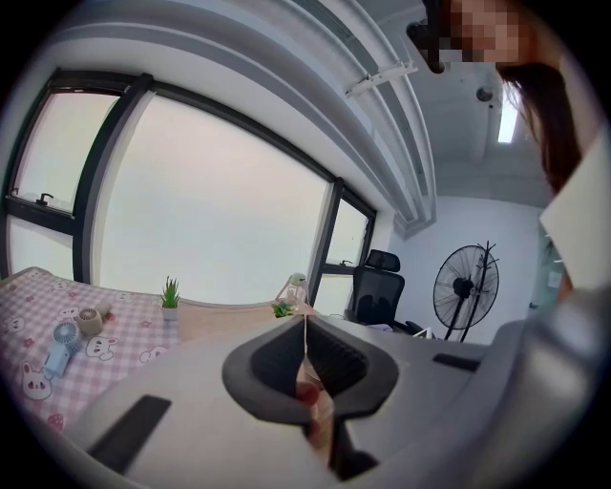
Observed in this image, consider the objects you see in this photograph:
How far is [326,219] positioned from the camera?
132.9cm

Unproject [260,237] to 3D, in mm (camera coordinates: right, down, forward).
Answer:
(-318, -45, 994)

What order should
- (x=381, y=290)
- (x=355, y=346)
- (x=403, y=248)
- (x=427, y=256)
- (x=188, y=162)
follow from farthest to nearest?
(x=403, y=248) → (x=427, y=256) → (x=381, y=290) → (x=188, y=162) → (x=355, y=346)

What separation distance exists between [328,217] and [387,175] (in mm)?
852

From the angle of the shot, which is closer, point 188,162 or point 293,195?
point 188,162

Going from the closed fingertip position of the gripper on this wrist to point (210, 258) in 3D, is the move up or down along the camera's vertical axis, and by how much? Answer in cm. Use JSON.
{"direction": "down", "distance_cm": 3.8}

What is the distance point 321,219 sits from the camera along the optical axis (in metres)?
1.345

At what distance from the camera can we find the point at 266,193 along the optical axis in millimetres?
980

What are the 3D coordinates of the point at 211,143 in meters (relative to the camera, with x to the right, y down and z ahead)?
(-0.574, -0.614, 0.686)

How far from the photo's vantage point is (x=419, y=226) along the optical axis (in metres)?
2.220

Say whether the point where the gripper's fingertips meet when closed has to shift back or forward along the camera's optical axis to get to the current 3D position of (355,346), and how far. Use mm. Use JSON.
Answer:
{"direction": "back", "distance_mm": 47}

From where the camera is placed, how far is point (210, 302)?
0.816 m

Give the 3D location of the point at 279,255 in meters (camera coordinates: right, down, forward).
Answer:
(-0.202, 0.093, 1.116)

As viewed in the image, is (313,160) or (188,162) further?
(313,160)

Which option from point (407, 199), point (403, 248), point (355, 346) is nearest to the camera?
point (355, 346)

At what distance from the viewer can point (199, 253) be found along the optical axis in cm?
75.2

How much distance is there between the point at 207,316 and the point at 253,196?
2.511ft

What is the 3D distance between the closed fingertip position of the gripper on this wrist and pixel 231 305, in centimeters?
60.2

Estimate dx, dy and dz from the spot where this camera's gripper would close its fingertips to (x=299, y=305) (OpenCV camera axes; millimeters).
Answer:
(-37, 263, 595)

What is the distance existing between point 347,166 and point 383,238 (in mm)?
1152

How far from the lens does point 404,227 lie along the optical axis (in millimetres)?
2318

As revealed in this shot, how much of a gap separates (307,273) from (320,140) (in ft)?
3.592

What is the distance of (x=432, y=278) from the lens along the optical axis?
6.298ft

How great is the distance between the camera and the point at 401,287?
1.202m

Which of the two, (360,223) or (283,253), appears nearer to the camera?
(283,253)

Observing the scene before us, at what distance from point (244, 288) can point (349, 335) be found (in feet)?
3.405

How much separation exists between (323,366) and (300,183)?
4.009 ft
